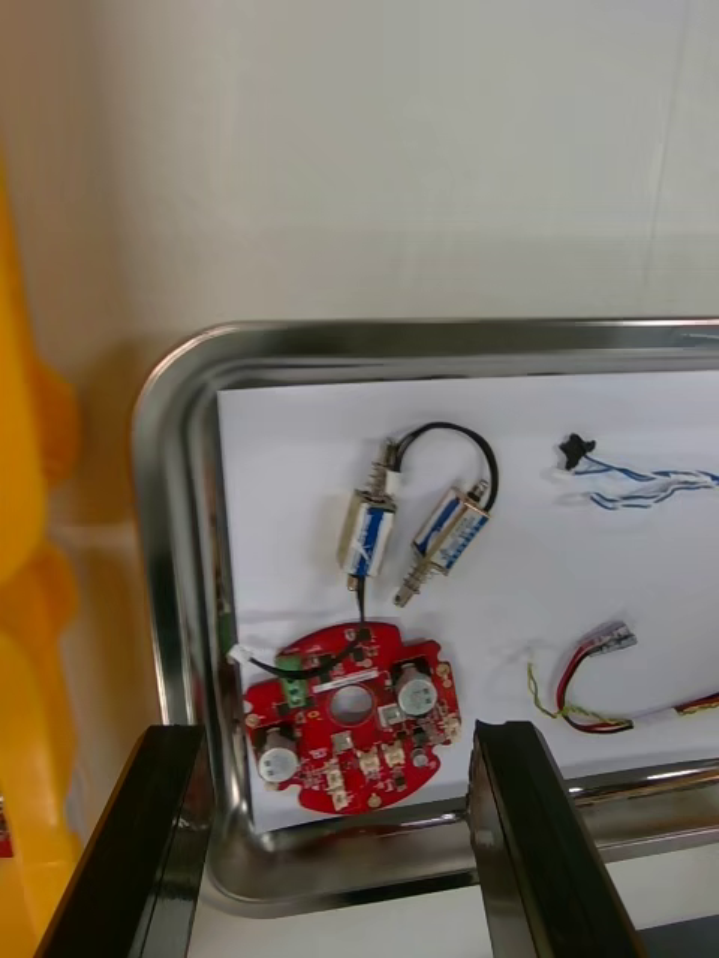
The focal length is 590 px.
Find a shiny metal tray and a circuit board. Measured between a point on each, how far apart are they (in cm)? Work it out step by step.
Shiny metal tray: at (176, 437), depth ~ 19.1 cm
Circuit board: at (351, 737), depth ~ 25.4 cm
Offset across the image ~ 13.9 cm
Depth offset = 25.4 - 19.1 = 6.3 cm
Total distance = sqrt(offset across the image**2 + depth offset**2) = sqrt(13.9**2 + 6.3**2) = 15.3 cm
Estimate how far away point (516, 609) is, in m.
0.260
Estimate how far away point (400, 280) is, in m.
0.209
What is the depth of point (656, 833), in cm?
28.4
